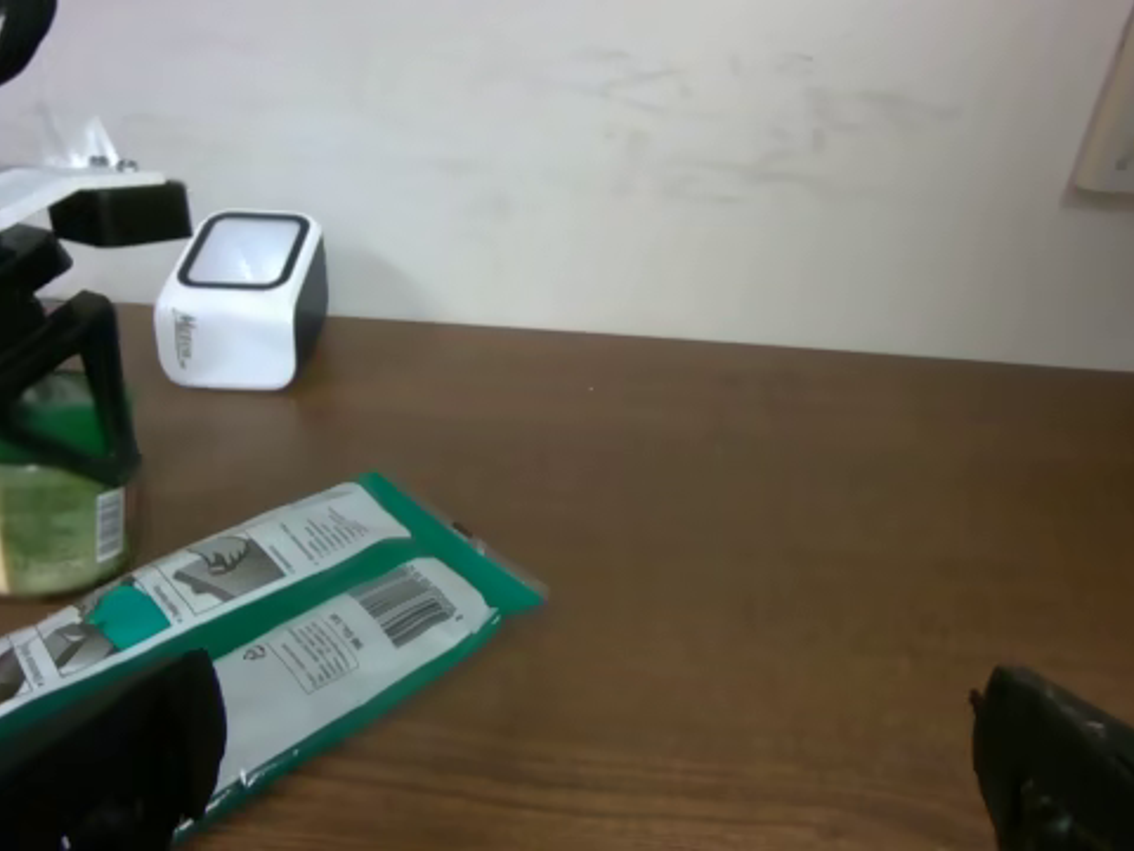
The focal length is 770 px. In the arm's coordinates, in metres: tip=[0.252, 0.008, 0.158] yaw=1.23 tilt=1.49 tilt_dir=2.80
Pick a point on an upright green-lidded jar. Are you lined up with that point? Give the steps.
Upright green-lidded jar: at (31, 533)
Spot straight below the gripper: below the image
Offset right in the image ≈ -0.210 m
Offset up in the image ≈ 0.168 m
Image right, in the arm's axes = (cos(yaw), sin(yaw)) = (cos(1.23), sin(1.23)) = (0.334, 0.942)
Image up, in the arm's axes = (-sin(yaw), cos(yaw)) = (-0.942, 0.334)
Move = offset right × image right + offset up × image up = -0.210 × (0.334, 0.942) + 0.168 × (-0.942, 0.334) = (-0.228, -0.142) m
Goal = tip + move = (0.252, 0.008) + (-0.228, -0.142) = (0.024, -0.134) m
Distance to move = √((-0.228)² + (-0.142)²) = 0.269 m
Lined up (within 0.02 m)? 0.269 ≥ 0.02, so no
